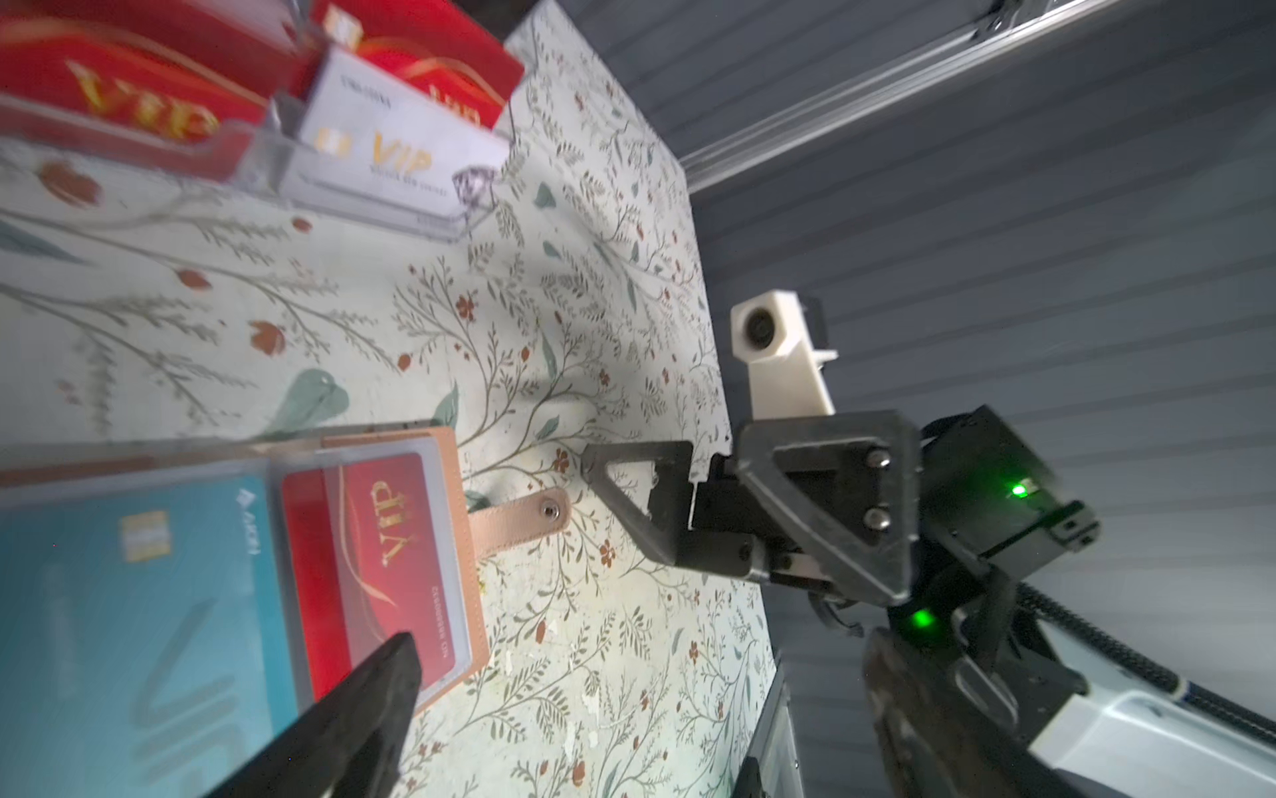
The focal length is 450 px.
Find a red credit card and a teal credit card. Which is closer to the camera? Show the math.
Red credit card: at (365, 552), depth ≈ 16.4 cm
Teal credit card: at (148, 691), depth ≈ 10.9 cm
Comparison: 10.9 < 16.4
Closer to the camera: teal credit card
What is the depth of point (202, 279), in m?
0.146
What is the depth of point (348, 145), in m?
0.169
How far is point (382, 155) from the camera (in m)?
0.181
